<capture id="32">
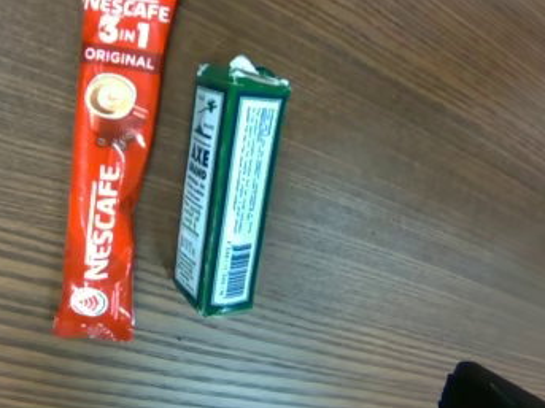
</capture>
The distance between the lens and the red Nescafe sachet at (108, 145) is 189 mm.
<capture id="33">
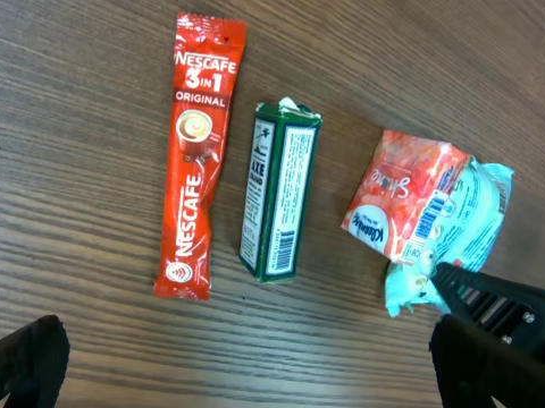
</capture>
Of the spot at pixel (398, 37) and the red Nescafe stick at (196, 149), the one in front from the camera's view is the red Nescafe stick at (196, 149).
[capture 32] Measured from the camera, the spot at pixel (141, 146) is 195 mm away.
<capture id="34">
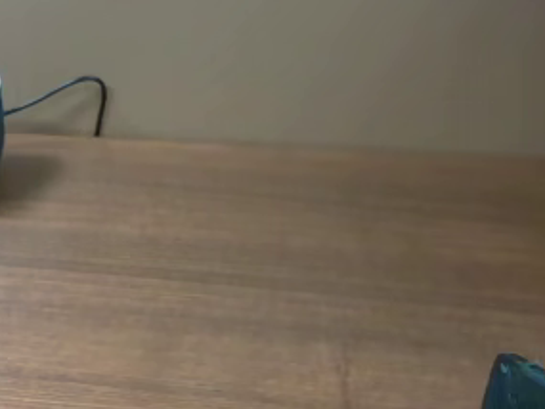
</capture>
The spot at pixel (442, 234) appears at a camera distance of 509 mm.
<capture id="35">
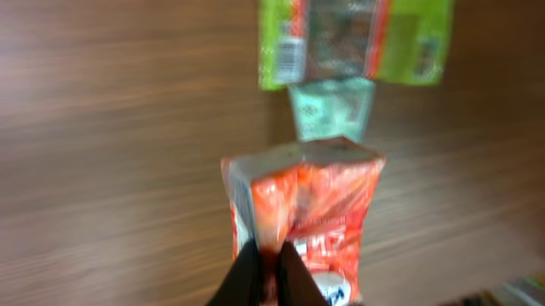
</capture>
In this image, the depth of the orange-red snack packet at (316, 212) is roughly 94 mm.
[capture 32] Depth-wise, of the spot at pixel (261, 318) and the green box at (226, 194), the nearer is the green box at (226, 194).
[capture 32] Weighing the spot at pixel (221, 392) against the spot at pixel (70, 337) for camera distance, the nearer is the spot at pixel (70, 337).
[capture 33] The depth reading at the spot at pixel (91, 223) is 191 mm.
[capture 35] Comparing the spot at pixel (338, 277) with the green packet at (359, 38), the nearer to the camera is the spot at pixel (338, 277).
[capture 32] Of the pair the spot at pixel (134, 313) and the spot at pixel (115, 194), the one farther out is the spot at pixel (134, 313).
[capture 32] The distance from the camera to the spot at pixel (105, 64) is 181 mm.
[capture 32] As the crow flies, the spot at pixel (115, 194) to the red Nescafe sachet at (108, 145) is 19 mm.
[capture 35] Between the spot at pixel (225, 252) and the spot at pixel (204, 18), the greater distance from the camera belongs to the spot at pixel (225, 252).
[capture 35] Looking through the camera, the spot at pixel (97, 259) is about 287 mm away.
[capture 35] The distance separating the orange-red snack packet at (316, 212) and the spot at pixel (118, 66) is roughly 219 mm.
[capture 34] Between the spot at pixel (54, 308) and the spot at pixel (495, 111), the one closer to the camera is the spot at pixel (54, 308).
